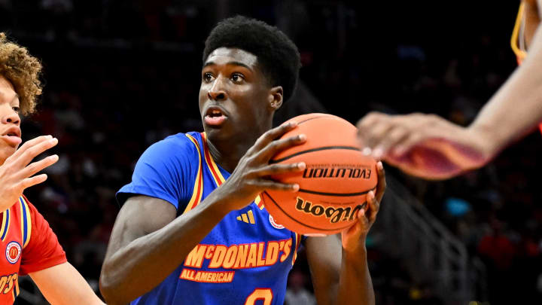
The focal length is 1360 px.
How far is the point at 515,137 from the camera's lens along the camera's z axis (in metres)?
2.80

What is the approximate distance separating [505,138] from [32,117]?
58.5 ft

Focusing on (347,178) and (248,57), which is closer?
(347,178)

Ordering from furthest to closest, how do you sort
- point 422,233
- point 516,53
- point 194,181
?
point 422,233 > point 194,181 > point 516,53

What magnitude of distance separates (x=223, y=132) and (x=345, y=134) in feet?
3.71

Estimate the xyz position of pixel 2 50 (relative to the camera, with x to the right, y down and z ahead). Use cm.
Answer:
(-134, -51, 679)

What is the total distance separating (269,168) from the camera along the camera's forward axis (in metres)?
4.68

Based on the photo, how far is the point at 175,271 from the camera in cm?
614

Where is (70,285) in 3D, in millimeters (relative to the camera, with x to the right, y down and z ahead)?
(-1006, 668, 6832)

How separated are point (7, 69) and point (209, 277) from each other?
1.55 m

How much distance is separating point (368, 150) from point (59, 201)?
15.3m

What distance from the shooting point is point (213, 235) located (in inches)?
243

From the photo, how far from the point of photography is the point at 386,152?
2.83m

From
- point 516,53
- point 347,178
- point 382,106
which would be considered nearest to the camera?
point 516,53

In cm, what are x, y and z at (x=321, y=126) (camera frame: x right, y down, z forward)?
(19, -10, 520)

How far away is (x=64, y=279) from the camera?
6.85 meters

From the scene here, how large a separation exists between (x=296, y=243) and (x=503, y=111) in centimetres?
402

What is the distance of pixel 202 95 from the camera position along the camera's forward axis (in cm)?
641

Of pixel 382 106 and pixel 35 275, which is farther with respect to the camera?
pixel 382 106

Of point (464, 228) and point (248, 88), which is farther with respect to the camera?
point (464, 228)

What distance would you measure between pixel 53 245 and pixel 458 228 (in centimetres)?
1657

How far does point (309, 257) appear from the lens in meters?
7.04

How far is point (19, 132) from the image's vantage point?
20.6 ft
